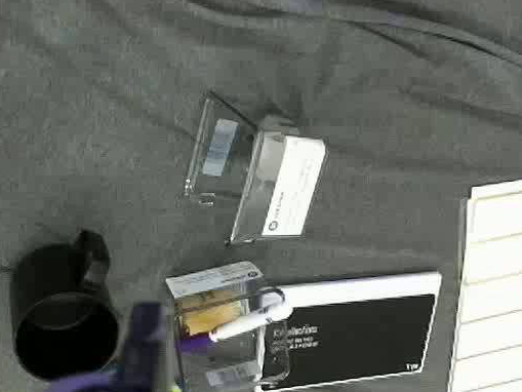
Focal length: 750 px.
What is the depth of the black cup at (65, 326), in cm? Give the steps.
True size ≈ 11.2 cm
Opposite edges: (54, 245), (72, 373)
Size in the image = √((72 − 54)² + (373 − 245)²) = 129 px
Distance from the camera = focal length × true size / size in the image = 750 × 11.2 / 129 = 65.1 cm
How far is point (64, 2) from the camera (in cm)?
58.2
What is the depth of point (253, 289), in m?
0.685
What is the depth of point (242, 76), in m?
0.645
